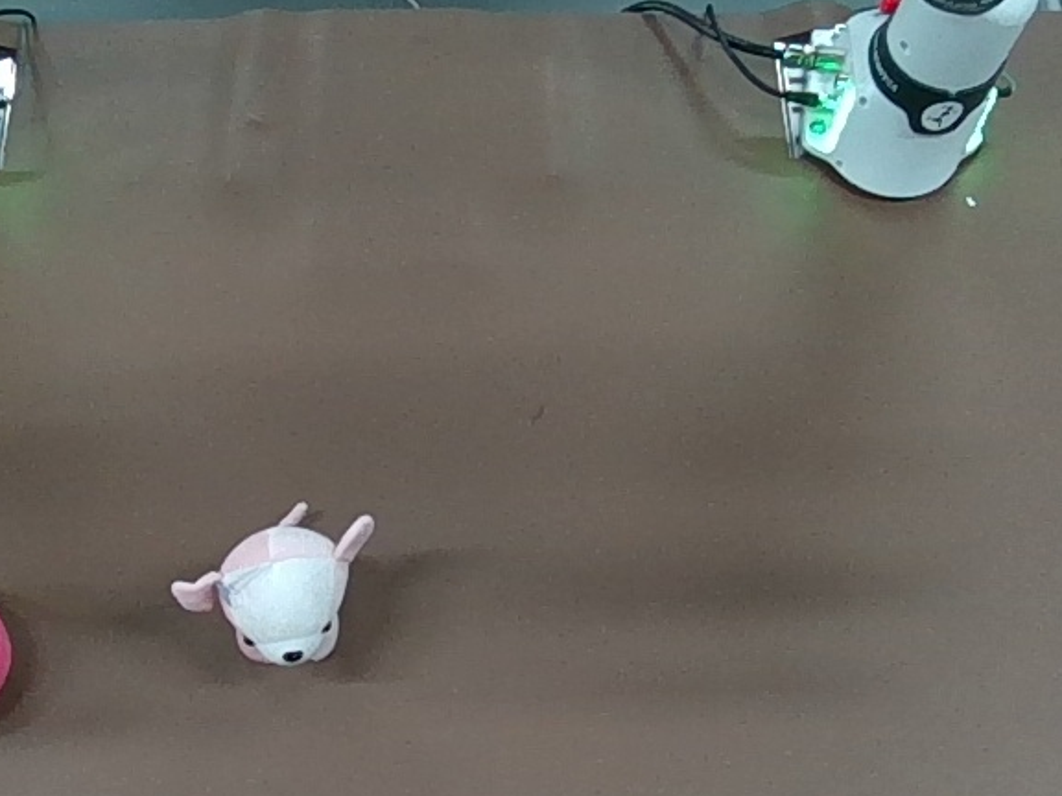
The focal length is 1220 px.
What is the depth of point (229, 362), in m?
1.220
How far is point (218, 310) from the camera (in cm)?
123.8
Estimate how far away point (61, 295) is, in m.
1.250
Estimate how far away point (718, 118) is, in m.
1.314
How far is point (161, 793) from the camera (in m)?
1.070
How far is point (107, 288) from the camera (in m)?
1.249
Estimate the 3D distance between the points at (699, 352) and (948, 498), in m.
0.274
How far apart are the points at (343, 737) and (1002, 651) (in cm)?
60.1
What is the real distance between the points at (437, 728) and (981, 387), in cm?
64.0
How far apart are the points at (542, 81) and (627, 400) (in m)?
0.393
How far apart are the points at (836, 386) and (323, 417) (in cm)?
50.6
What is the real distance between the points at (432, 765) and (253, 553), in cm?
26.1
